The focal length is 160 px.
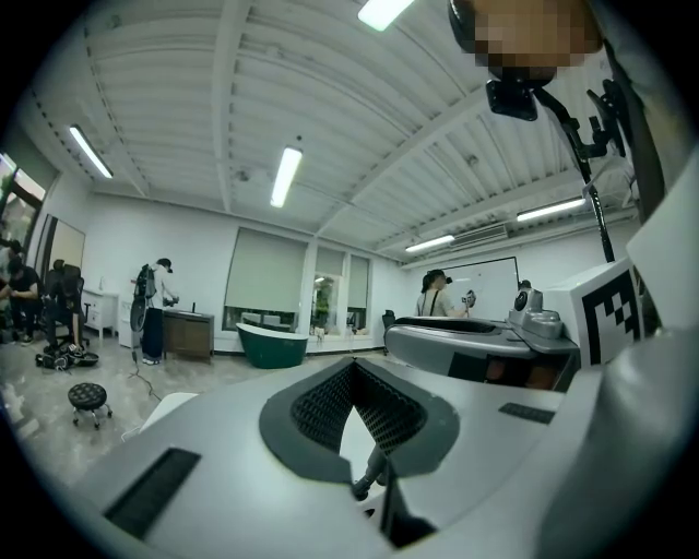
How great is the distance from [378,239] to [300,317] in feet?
8.82

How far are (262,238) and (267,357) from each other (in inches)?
93.15

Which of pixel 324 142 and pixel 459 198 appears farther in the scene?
pixel 459 198

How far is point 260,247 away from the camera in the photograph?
320.4cm

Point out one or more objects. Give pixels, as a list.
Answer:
- slim black fitting (371,474)

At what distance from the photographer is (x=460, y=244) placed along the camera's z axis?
3.40 m

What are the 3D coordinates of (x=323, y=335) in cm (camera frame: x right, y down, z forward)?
(-64.0, 137.3, 363.2)

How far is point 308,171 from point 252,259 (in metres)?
2.08

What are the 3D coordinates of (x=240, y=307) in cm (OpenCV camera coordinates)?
(-217.0, 61.8, 285.8)

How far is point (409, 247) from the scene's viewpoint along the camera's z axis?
12.546 ft

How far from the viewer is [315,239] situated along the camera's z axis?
3.84 metres

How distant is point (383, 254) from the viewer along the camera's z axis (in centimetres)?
467.8

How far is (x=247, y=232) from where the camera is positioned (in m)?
3.07

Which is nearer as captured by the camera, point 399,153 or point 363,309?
point 399,153

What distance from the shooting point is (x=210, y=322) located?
2.09 m

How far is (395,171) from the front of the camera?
198.9 centimetres

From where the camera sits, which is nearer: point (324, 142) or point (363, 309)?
point (324, 142)

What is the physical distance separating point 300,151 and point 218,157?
1.07 m
